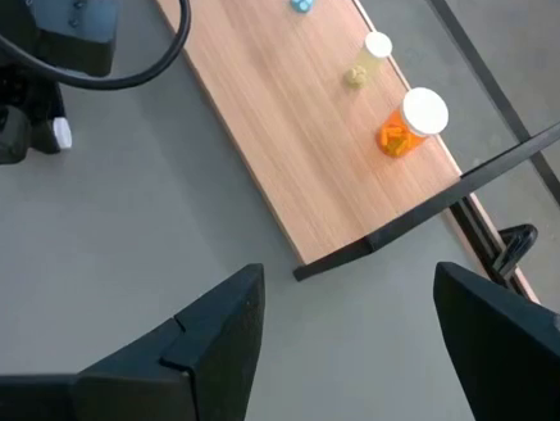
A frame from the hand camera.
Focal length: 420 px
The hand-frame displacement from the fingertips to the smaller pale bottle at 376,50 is thirty-nine millimetres to the right, sixty-two millimetres up and three hundred seven millimetres forward.
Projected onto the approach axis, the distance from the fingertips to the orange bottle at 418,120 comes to two hundred seventy-two millimetres.
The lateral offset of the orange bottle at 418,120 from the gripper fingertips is seventy-four millimetres to the right.
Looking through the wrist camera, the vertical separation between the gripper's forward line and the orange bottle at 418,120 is five millimetres up.
